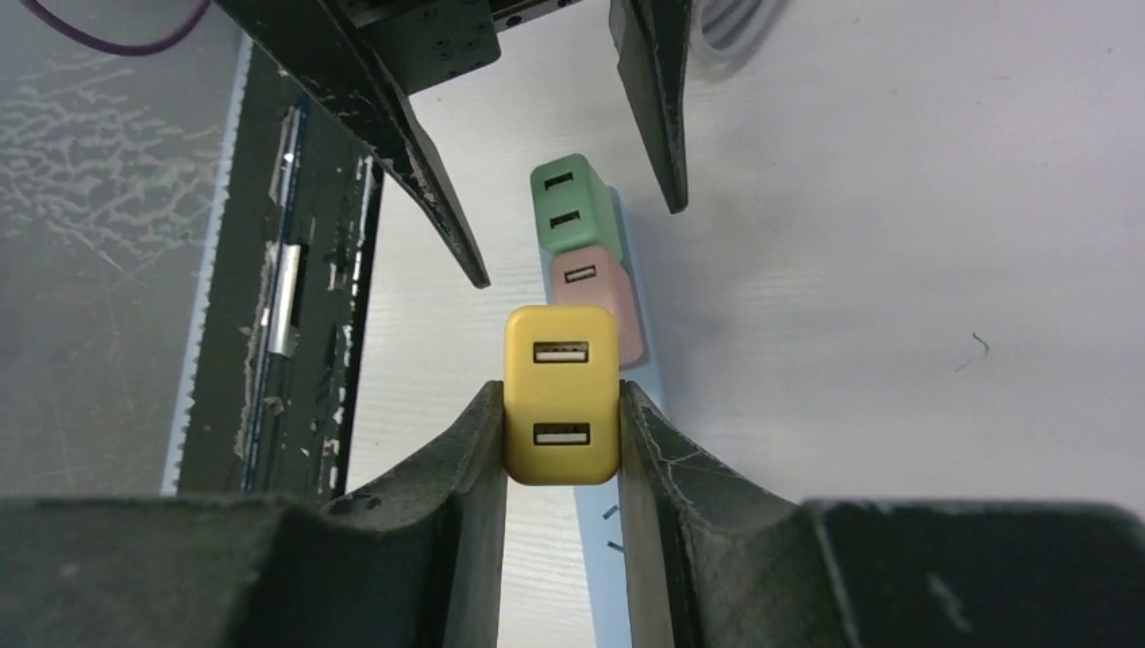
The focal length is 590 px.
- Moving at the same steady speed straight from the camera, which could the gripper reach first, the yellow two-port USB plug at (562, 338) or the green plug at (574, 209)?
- the yellow two-port USB plug
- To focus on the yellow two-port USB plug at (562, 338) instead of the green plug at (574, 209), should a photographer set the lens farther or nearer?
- nearer
